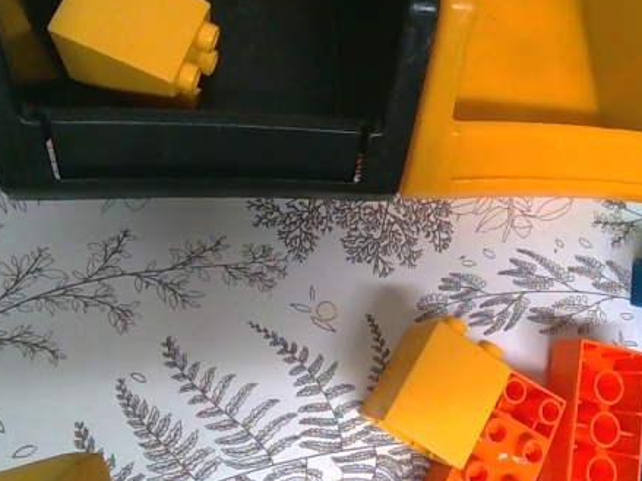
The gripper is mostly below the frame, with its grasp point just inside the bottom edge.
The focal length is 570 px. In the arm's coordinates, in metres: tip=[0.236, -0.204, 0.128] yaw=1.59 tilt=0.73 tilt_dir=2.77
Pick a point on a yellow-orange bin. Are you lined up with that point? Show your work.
Yellow-orange bin: pixel (569, 149)
Spot straight below the gripper: (288, 430)
Gap right in the image ≈ 0.092 m
Gap up in the image ≈ 0.097 m
Image right, in the arm's axes = (cos(yaw), sin(yaw)) = (cos(1.59), sin(1.59)) = (-0.019, 1.000)
Image up, in the arm's axes = (-sin(yaw), cos(yaw)) = (-1.000, -0.019)
Move = gap right × image right + gap up × image up = 0.092 × (-0.019, 1.000) + 0.097 × (-1.000, -0.019) = (-0.099, 0.090) m
Goal = tip + move = (0.236, -0.204) + (-0.099, 0.090) = (0.137, -0.114) m
Distance to move = √((-0.099)² + 0.090²) = 0.134 m
Lined up (within 0.02 m)? 0.134 ≥ 0.02, so no
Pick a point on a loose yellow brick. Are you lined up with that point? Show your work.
Loose yellow brick: pixel (437, 383)
Spot straight below the gripper: (288, 430)
Gap right in the image ≈ 0.043 m
Gap up in the image ≈ 0.016 m
Image right, in the arm's axes = (cos(yaw), sin(yaw)) = (cos(1.59), sin(1.59)) = (-0.019, 1.000)
Image up, in the arm's axes = (-sin(yaw), cos(yaw)) = (-1.000, -0.019)
Move = gap right × image right + gap up × image up = 0.043 × (-0.019, 1.000) + 0.016 × (-1.000, -0.019) = (-0.017, 0.043) m
Goal = tip + move = (0.236, -0.204) + (-0.017, 0.043) = (0.219, -0.161) m
Distance to move = √((-0.017)² + 0.043²) = 0.046 m
Lined up (within 0.02 m)? 0.046 ≥ 0.02, so no
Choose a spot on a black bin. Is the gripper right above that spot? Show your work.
Black bin: pixel (204, 157)
Spot straight below the gripper: (288, 430)
Gap right in the image ≈ -0.033 m
Gap up in the image ≈ 0.084 m
Image right, in the arm's axes = (cos(yaw), sin(yaw)) = (cos(1.59), sin(1.59)) = (-0.019, 1.000)
Image up, in the arm's axes = (-sin(yaw), cos(yaw)) = (-1.000, -0.019)
Move = gap right × image right + gap up × image up = -0.033 × (-0.019, 1.000) + 0.084 × (-1.000, -0.019) = (-0.083, -0.035) m
Goal = tip + move = (0.236, -0.204) + (-0.083, -0.035) = (0.153, -0.239) m
Distance to move = √((-0.083)² + (-0.035)²) = 0.090 m
Lined up (within 0.02 m)? 0.090 ≥ 0.02, so no
